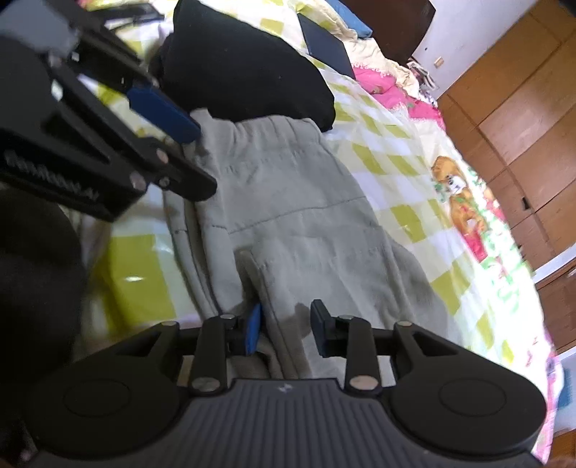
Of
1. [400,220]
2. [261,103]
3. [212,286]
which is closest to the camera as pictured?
[212,286]

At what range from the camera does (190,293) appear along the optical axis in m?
0.147

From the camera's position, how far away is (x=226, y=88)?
22.5 cm

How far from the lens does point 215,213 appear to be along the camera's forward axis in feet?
0.544

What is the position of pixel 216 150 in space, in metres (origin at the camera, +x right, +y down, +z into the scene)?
(-0.052, -0.071, 0.191)

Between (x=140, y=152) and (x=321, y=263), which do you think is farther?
(x=321, y=263)

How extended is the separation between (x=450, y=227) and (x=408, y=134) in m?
0.246

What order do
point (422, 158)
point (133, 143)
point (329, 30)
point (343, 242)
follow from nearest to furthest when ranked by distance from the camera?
point (133, 143) < point (343, 242) < point (422, 158) < point (329, 30)

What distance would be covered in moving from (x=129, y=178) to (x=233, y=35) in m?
0.304

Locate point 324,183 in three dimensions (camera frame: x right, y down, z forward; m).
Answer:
(0.036, -0.057, 0.245)

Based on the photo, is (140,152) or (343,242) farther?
(343,242)

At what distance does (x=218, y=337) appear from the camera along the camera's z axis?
8.1cm

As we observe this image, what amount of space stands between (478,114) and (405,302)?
233.6 centimetres

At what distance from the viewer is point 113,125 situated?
0.069 m

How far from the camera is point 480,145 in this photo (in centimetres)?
166.2

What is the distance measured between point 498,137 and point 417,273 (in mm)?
2223

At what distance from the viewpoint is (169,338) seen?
0.253 ft

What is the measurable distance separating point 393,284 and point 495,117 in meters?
2.312

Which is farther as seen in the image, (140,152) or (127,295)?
(127,295)

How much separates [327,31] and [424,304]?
778mm

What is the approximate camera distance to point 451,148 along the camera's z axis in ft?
2.899

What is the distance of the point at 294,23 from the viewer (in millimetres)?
489

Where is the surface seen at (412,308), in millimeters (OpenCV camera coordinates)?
(104, 53, 199)
